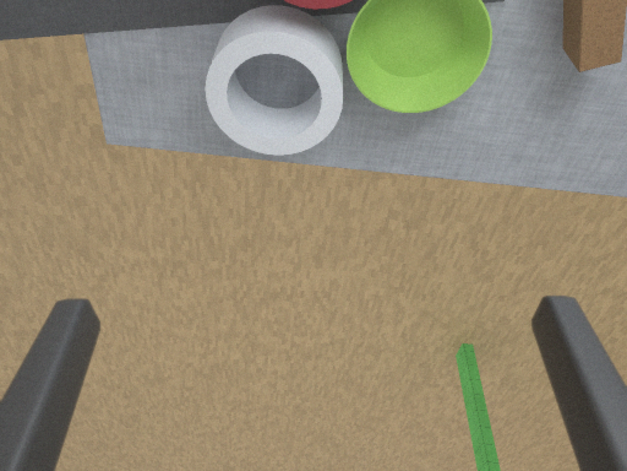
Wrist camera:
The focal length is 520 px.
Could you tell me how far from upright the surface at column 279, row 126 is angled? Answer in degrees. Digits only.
0
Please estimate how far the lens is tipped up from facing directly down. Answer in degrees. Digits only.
45
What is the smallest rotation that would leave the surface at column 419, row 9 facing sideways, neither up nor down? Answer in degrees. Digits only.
90
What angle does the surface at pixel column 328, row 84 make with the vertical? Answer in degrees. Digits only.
90
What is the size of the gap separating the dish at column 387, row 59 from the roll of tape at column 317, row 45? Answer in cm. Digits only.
0.7
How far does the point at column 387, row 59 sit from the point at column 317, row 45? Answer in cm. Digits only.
7.7
